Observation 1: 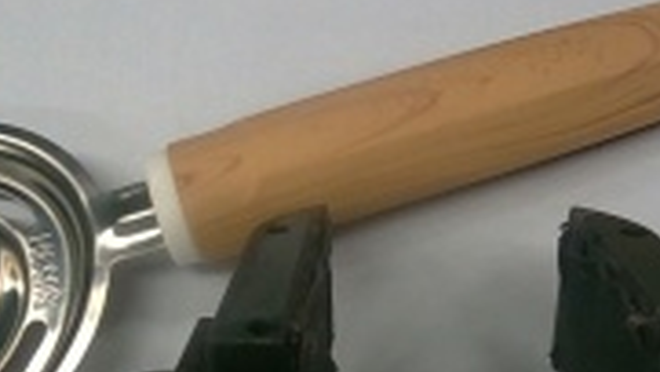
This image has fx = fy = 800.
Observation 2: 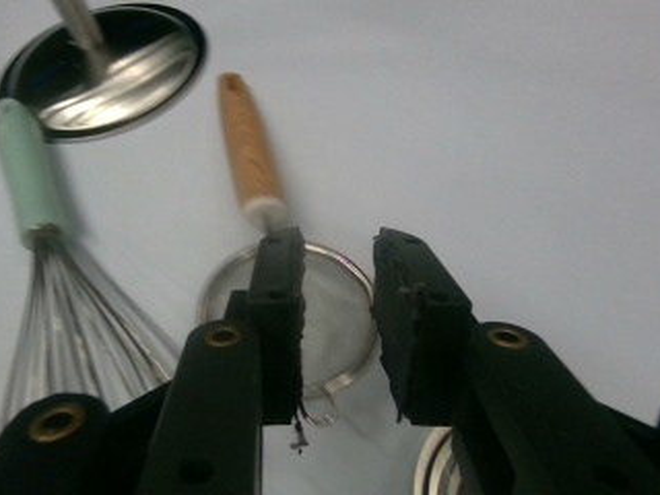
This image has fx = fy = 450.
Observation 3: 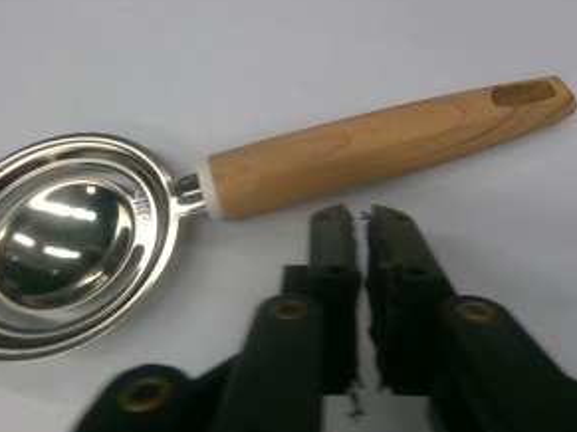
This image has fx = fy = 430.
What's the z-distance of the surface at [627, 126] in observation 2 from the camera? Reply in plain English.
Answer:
Seen from the camera, the surface at [627, 126] in observation 2 lies at a depth of 0.252 metres.
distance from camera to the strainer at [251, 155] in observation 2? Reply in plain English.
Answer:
The strainer at [251, 155] in observation 2 appears at a camera distance of 0.215 metres.
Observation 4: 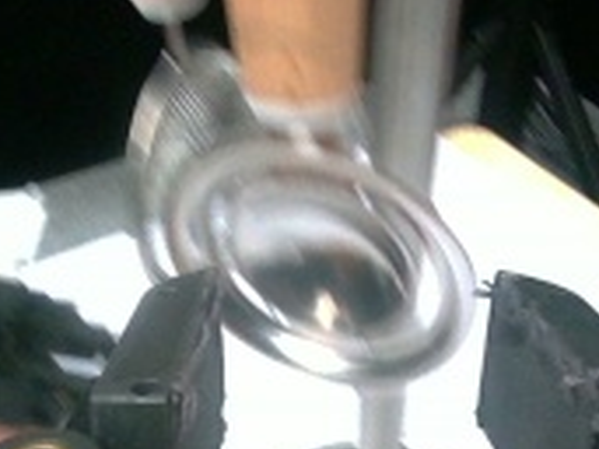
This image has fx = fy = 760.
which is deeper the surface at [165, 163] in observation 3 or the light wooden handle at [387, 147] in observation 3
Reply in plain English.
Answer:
As for the surface at [165, 163] in observation 3 and the light wooden handle at [387, 147] in observation 3, the farther away is the surface at [165, 163] in observation 3.
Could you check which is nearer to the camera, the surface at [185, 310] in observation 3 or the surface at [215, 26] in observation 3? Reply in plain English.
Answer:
When the surface at [185, 310] in observation 3 and the surface at [215, 26] in observation 3 are compared by distance to the camera, the closer is the surface at [185, 310] in observation 3.
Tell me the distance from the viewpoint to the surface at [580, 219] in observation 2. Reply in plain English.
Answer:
Seen from the camera, the surface at [580, 219] in observation 2 lies at a depth of 0.222 metres.
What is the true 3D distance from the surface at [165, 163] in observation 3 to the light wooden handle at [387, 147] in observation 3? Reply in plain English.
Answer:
The distance from the surface at [165, 163] in observation 3 to the light wooden handle at [387, 147] in observation 3 is 0.078 metres.
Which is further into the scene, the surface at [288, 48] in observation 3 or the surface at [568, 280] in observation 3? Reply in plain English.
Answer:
Comparing the surface at [288, 48] in observation 3 with the surface at [568, 280] in observation 3, the object at greater depth is the surface at [288, 48] in observation 3.
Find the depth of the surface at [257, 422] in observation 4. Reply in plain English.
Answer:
By my estimate, the surface at [257, 422] in observation 4 is 0.412 metres from the camera.
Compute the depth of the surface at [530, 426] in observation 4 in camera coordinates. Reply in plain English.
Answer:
The surface at [530, 426] in observation 4 has a depth from the camera of 0.087 metres.
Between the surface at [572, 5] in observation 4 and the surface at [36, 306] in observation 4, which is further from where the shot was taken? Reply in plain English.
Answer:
Of the surface at [36, 306] in observation 4 and the surface at [572, 5] in observation 4, the one with the larger depth is the surface at [572, 5] in observation 4.
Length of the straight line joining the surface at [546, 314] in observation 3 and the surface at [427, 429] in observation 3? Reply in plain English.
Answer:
From the surface at [546, 314] in observation 3 to the surface at [427, 429] in observation 3 it is 0.049 metres.
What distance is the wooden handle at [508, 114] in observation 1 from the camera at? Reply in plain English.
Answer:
From the lens, the wooden handle at [508, 114] in observation 1 is about 0.123 metres away.
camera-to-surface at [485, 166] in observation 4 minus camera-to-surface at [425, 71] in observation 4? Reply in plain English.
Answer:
Seen from the camera, the surface at [485, 166] in observation 4 lies further off than the surface at [425, 71] in observation 4 by about 0.434 metres.
